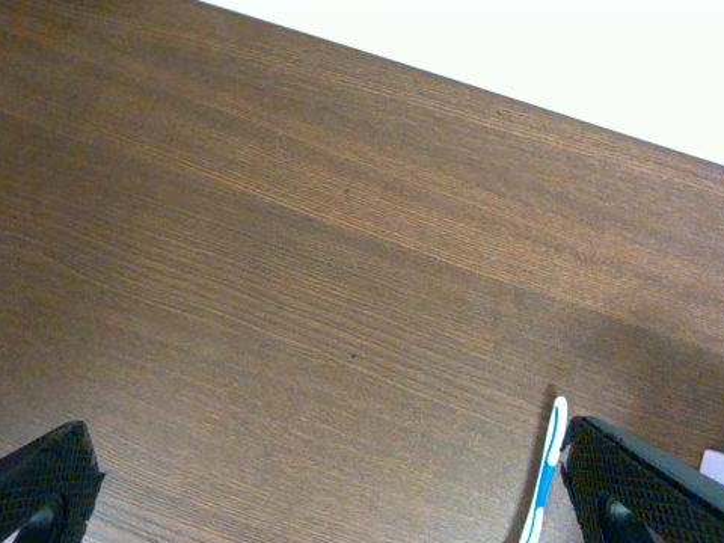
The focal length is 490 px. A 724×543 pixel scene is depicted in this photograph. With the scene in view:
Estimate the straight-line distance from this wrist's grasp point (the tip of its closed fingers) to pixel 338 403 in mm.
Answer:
278

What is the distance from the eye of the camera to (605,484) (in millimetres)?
85

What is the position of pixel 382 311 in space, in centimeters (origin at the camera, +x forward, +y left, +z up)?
(37.7, -1.5, -3.1)

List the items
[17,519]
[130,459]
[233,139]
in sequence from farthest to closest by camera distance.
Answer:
[233,139]
[130,459]
[17,519]

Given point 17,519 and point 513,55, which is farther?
point 513,55

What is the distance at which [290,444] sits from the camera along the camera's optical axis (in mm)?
359

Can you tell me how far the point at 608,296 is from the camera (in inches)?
15.27

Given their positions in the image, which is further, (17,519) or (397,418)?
(397,418)

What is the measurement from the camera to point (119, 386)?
358mm

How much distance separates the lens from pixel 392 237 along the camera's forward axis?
386mm

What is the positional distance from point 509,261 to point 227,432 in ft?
0.823

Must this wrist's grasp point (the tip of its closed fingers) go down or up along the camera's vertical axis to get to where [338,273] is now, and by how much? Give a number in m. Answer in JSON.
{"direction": "up", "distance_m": 0.032}

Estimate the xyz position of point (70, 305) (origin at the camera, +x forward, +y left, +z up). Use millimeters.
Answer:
(365, 225, -26)

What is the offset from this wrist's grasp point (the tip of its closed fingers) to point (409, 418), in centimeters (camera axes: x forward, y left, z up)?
(27.1, -4.1, -7.5)

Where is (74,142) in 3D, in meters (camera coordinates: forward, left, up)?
(0.385, 0.234, 0.105)

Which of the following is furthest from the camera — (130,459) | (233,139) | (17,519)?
(233,139)

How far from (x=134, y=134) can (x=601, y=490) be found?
40.6 centimetres

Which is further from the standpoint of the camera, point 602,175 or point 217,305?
point 602,175

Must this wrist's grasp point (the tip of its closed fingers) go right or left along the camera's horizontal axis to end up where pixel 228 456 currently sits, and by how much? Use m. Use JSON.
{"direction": "left", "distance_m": 0.093}

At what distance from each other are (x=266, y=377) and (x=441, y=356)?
133mm

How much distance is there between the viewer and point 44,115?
0.387m

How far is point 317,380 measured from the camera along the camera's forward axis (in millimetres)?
367

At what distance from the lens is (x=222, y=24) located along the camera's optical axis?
1.333 ft

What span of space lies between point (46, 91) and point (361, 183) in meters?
0.272

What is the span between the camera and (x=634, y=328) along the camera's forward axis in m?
0.385

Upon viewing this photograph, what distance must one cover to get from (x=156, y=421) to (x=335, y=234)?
0.641 feet

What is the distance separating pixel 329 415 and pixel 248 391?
0.208 feet
